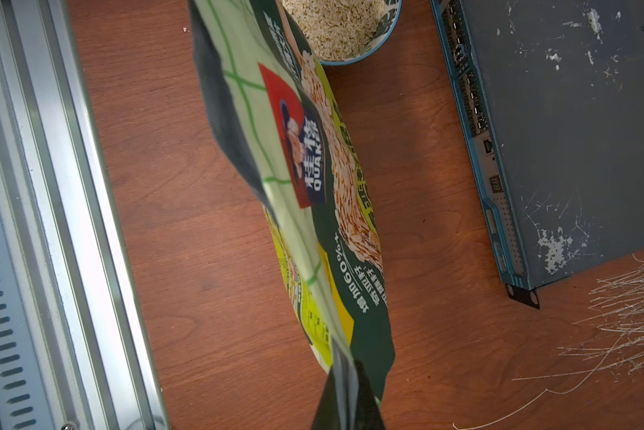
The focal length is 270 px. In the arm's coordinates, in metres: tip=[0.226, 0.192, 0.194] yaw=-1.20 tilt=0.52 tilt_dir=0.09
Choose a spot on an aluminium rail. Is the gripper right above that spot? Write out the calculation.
Aluminium rail: at (58, 237)
Where the gripper would land: (323, 283)
Error right in the image ≈ -0.243 m
Error up in the image ≈ 0.043 m
Image right, in the arm's axes = (cos(yaw), sin(yaw)) = (cos(-1.20), sin(-1.20)) = (0.362, -0.932)
Image up, in the arm's axes = (-sin(yaw), cos(yaw)) = (0.932, 0.362)
Move = error right · image right + error up · image up = -0.243 · (0.362, -0.932) + 0.043 · (0.932, 0.362) = (-0.048, 0.242) m
Goal = tip + move = (0.226, 0.192) + (-0.048, 0.242) = (0.178, 0.434) m
Length of the move = √((-0.048)² + 0.242²) = 0.247 m
Lined up (within 0.02 m)? 0.247 ≥ 0.02, so no
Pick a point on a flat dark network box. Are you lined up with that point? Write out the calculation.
Flat dark network box: at (605, 131)
Where the gripper would land: (323, 283)
Error right in the image ≈ 0.275 m
Error up in the image ≈ 0.142 m
Image right, in the arm's axes = (cos(yaw), sin(yaw)) = (cos(-1.20), sin(-1.20)) = (0.362, -0.932)
Image up, in the arm's axes = (-sin(yaw), cos(yaw)) = (0.932, 0.362)
Move = error right · image right + error up · image up = 0.275 · (0.362, -0.932) + 0.142 · (0.932, 0.362) = (0.232, -0.205) m
Goal = tip + move = (0.226, 0.192) + (0.232, -0.205) = (0.458, -0.013) m
Length of the move = √(0.232² + (-0.205)²) = 0.310 m
Lined up (within 0.02 m)? 0.310 ≥ 0.02, so no
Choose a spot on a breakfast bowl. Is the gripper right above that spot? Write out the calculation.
Breakfast bowl: at (388, 22)
Where the gripper would land: (323, 283)
Error right in the image ≈ 0.053 m
Error up in the image ≈ 0.219 m
Image right, in the arm's axes = (cos(yaw), sin(yaw)) = (cos(-1.20), sin(-1.20)) = (0.362, -0.932)
Image up, in the arm's axes = (-sin(yaw), cos(yaw)) = (0.932, 0.362)
Move = error right · image right + error up · image up = 0.053 · (0.362, -0.932) + 0.219 · (0.932, 0.362) = (0.223, 0.030) m
Goal = tip + move = (0.226, 0.192) + (0.223, 0.030) = (0.449, 0.222) m
Length of the move = √(0.223² + 0.030²) = 0.225 m
Lined up (within 0.02 m)? 0.225 ≥ 0.02, so no
